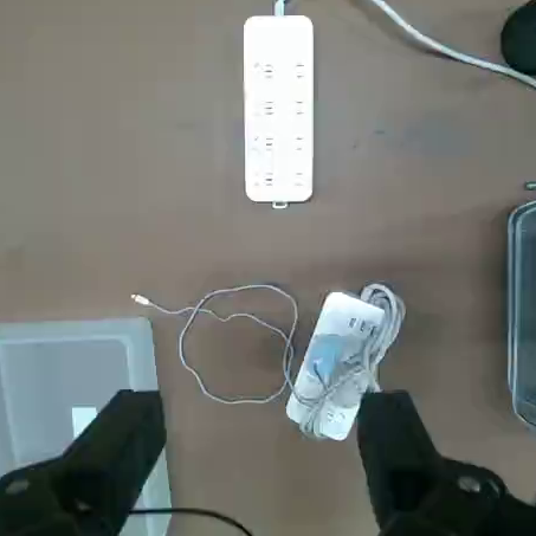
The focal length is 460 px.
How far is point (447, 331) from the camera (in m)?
0.606
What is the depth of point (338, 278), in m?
0.596
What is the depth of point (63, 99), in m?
0.564
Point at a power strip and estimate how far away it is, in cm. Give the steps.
Location: (278, 44)
Edges: (245, 111), (312, 111)
Size in the image = 312 - 245 = 67 px
Real size ≈ 8.0 cm
Distance = focal length × real size / size in the image = 460 × 8.0 / 67 = 54.9 cm
